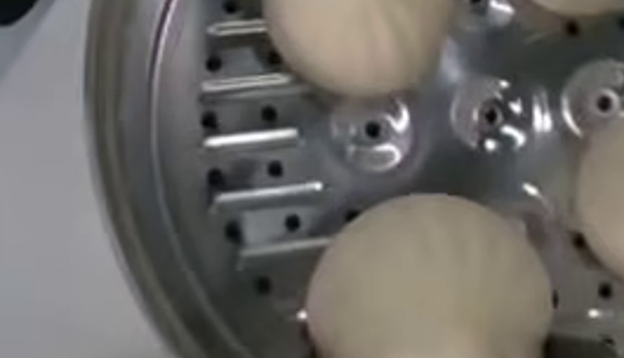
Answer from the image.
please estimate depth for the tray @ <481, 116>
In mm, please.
324
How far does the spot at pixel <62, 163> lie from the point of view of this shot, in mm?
478
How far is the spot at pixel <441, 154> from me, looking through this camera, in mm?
324
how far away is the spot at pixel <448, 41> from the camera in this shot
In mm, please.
326
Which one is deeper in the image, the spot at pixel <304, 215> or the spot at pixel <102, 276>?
spot at pixel <102, 276>
